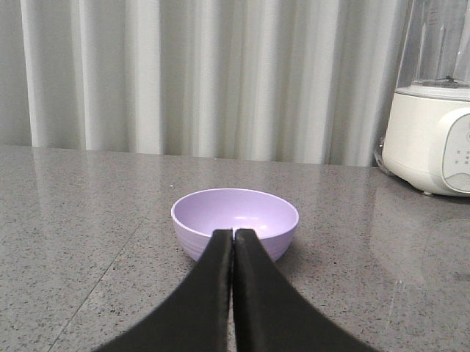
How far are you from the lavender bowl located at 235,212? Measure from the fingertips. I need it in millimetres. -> 316 mm, roughly.
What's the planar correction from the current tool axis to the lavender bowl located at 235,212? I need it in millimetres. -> Go 3 mm right and 139 mm down.
